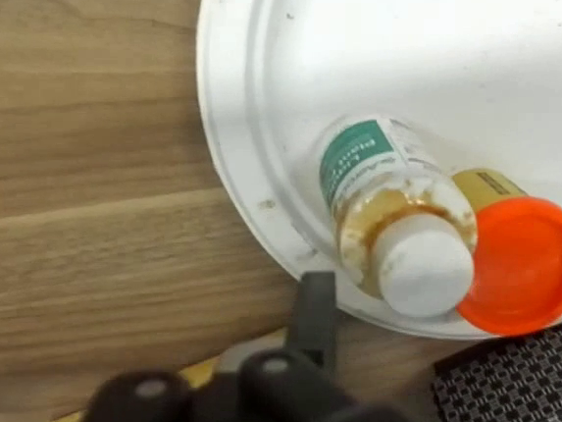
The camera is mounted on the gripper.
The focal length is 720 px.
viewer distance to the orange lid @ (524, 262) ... 24 centimeters
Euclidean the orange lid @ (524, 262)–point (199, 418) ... 15 centimeters
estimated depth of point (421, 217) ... 19 centimeters
